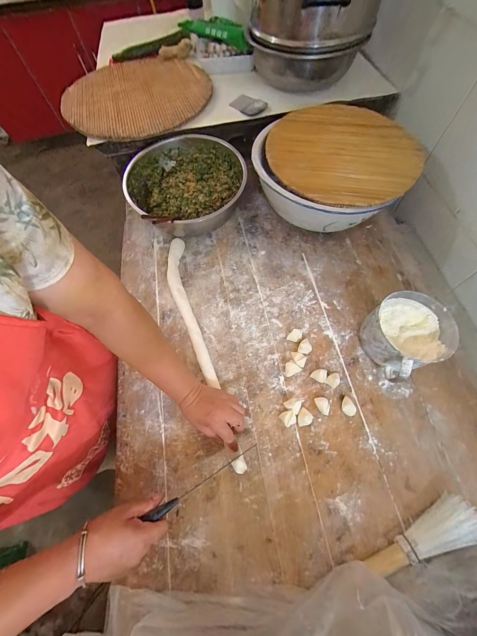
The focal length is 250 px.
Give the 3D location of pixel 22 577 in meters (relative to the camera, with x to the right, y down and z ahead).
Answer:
(-0.237, 0.285, 0.270)

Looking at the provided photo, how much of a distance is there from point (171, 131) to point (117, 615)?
3.337 ft

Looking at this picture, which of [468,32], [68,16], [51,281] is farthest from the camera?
[68,16]

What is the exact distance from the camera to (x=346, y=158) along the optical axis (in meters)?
0.58

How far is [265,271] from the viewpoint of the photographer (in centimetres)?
63.0

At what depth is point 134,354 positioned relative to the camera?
0.37 metres

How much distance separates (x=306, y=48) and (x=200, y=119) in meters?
0.30

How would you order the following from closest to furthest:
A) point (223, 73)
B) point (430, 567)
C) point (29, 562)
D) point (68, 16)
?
1. point (29, 562)
2. point (430, 567)
3. point (223, 73)
4. point (68, 16)

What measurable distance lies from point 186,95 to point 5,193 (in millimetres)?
774

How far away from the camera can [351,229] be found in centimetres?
67.1

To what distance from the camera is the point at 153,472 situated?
1.498ft

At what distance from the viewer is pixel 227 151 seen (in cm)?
68.3

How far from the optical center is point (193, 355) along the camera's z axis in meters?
0.55

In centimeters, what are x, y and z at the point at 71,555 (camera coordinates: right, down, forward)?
(-20.2, 28.7, 29.8)

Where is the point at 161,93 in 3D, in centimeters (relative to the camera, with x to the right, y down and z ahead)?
(-23.6, -68.6, 75.3)

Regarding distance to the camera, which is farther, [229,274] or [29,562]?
[229,274]

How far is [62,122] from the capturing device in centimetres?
185.0

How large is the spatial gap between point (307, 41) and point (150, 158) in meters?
0.48

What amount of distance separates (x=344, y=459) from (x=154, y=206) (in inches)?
29.49

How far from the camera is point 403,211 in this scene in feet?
2.52

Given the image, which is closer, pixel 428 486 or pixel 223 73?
pixel 428 486

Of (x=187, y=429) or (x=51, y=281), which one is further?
(x=187, y=429)

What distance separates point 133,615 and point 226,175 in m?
0.91
